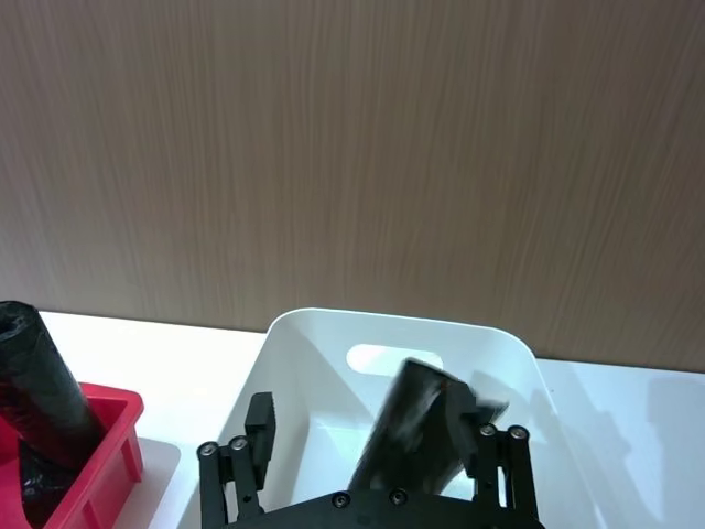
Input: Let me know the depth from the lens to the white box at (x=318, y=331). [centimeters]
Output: The camera is 35.1 centimeters from the white box at (x=318, y=331).
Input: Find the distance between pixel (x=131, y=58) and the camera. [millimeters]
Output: It's roughly 375 millimeters from the lens.
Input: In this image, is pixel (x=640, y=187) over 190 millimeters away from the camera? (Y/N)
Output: Y.
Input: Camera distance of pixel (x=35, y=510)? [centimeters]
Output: Roughly 27.0 centimeters.
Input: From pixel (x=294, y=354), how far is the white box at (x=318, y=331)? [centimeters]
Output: 2.8 centimeters or so.
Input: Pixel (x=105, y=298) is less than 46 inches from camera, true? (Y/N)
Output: Y.
